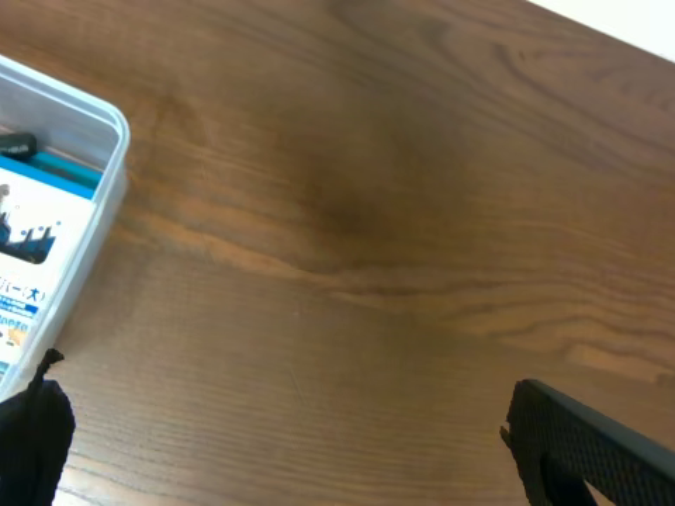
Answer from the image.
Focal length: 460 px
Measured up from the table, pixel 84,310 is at 0.0 centimetres.
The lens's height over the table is 35.0 centimetres.
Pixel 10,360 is 2.6 centimetres above the table.
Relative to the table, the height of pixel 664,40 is 1.7 centimetres.
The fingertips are 25.3 centimetres off the table.
